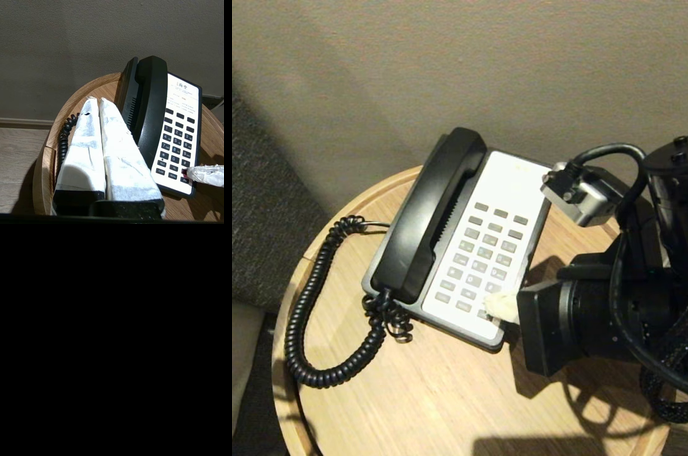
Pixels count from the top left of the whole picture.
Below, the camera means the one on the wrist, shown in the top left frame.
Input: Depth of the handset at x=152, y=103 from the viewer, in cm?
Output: about 31.0 centimeters
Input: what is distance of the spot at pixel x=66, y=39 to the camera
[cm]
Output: about 43.0 centimeters
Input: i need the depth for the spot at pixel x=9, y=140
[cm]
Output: about 80.7 centimeters
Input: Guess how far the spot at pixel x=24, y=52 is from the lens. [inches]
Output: about 17.0 inches
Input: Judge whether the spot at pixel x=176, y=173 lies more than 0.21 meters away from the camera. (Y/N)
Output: Y
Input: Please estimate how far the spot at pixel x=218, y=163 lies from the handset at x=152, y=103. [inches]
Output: about 9.4 inches
